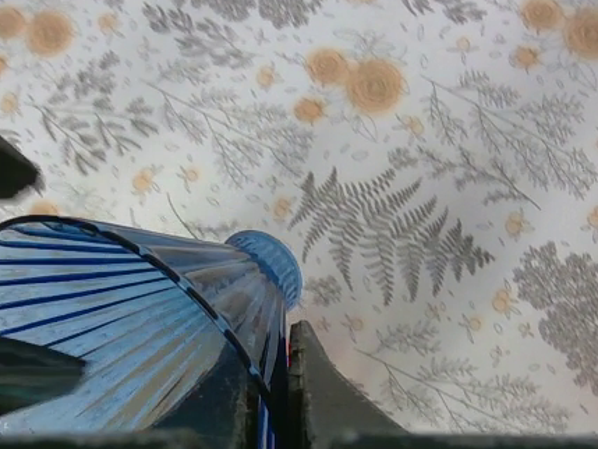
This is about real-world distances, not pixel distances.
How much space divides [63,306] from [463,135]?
0.359 meters

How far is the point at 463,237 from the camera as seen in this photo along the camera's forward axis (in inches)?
16.63

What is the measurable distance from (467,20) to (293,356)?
0.410 metres

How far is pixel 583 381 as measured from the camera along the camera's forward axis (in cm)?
40.0

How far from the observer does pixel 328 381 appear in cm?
9.8

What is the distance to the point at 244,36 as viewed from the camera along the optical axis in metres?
0.460

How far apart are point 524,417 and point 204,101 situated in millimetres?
350

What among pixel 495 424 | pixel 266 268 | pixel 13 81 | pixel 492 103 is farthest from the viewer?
pixel 13 81

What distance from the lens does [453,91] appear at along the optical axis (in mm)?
441

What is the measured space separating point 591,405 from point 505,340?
7.7cm

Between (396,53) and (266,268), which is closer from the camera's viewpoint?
(266,268)

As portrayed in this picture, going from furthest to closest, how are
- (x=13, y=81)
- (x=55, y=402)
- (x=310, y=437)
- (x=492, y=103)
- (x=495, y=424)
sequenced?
(x=13, y=81) > (x=492, y=103) > (x=495, y=424) > (x=55, y=402) > (x=310, y=437)

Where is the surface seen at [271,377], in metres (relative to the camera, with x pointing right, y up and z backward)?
(-0.005, -0.028, -0.100)

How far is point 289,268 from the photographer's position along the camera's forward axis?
0.180 meters

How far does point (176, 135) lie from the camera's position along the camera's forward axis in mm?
450

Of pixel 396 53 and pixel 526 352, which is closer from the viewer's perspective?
pixel 526 352

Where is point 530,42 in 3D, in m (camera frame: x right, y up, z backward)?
(0.181, 0.142, -0.443)

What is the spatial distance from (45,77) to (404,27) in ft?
0.991

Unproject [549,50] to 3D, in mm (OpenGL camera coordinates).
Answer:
(196, 135, -441)

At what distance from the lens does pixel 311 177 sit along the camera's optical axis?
437 millimetres

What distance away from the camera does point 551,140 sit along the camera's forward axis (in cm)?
43.0

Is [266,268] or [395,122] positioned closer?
[266,268]

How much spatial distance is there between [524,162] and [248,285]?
1.148ft
